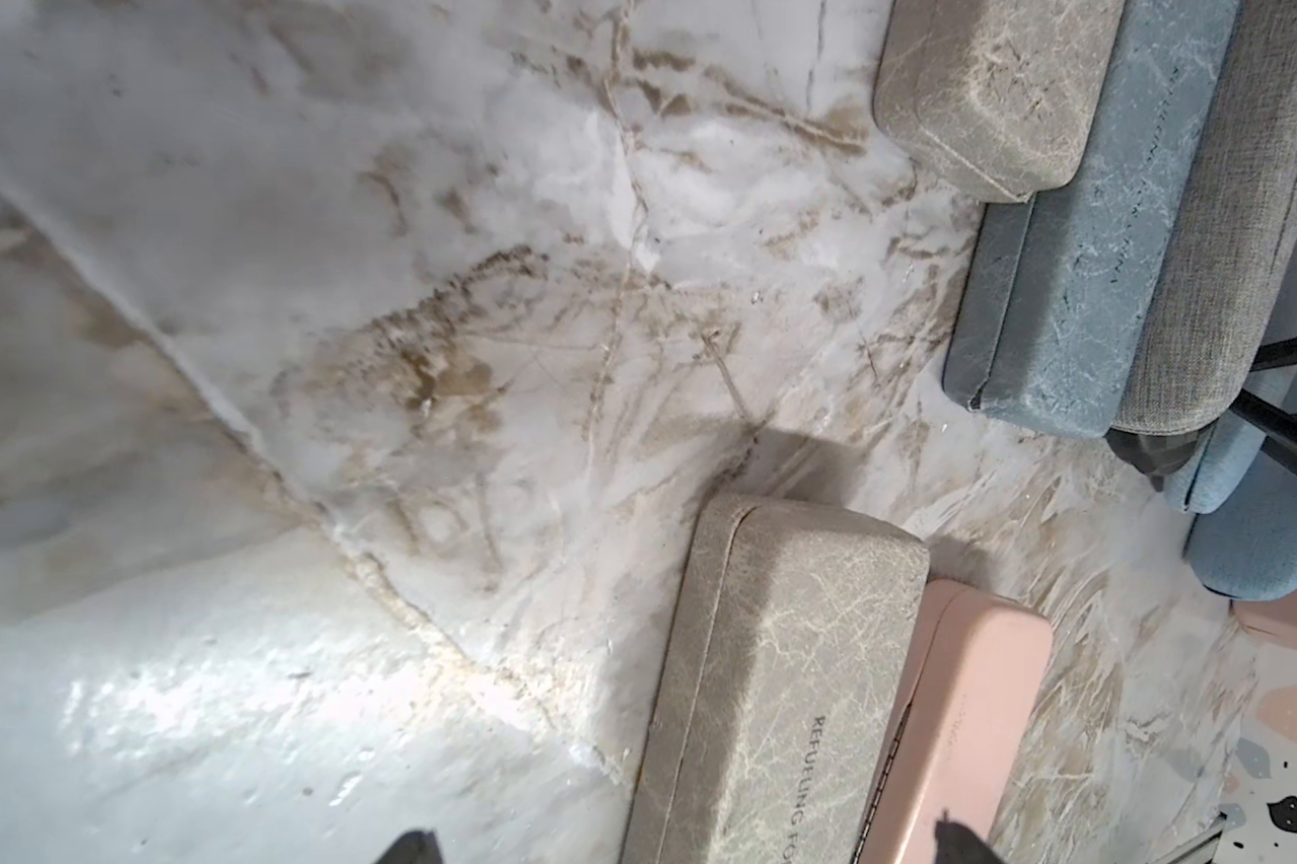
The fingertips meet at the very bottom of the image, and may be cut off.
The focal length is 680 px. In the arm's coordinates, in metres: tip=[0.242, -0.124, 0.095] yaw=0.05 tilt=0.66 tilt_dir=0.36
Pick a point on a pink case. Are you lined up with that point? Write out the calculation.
Pink case: at (980, 646)
Spot straight below the gripper: (474, 621)
Gap right in the image ≈ 0.163 m
Gap up in the image ≈ -0.046 m
Image right, in the arm's axes = (cos(yaw), sin(yaw)) = (cos(0.05), sin(0.05)) = (0.999, 0.050)
Image up, in the arm's axes = (-sin(yaw), cos(yaw)) = (-0.050, 0.999)
Move = gap right × image right + gap up × image up = 0.163 × (0.999, 0.050) + (-0.046) × (-0.050, 0.999) = (0.165, -0.038) m
New position = tip + move = (0.242, -0.124) + (0.165, -0.038) = (0.407, -0.162) m
Length of the move = √(0.165² + (-0.038)²) = 0.169 m
Lined up (within 0.02 m)? 0.169 ≥ 0.02, so no
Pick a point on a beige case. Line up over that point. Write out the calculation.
Beige case: at (804, 579)
Spot straight below the gripper: (474, 621)
Gap right in the image ≈ 0.071 m
Gap up in the image ≈ 0.002 m
Image right, in the arm's axes = (cos(yaw), sin(yaw)) = (cos(0.05), sin(0.05)) = (0.999, 0.050)
Image up, in the arm's axes = (-sin(yaw), cos(yaw)) = (-0.050, 0.999)
Move = gap right × image right + gap up × image up = 0.071 × (0.999, 0.050) + 0.002 × (-0.050, 0.999) = (0.071, 0.006) m
New position = tip + move = (0.242, -0.124) + (0.071, 0.006) = (0.313, -0.118) m
Length of the move = √(0.071² + 0.006²) = 0.071 m
Already lined up (within 0.02 m)? 0.071 ≥ 0.02, so no
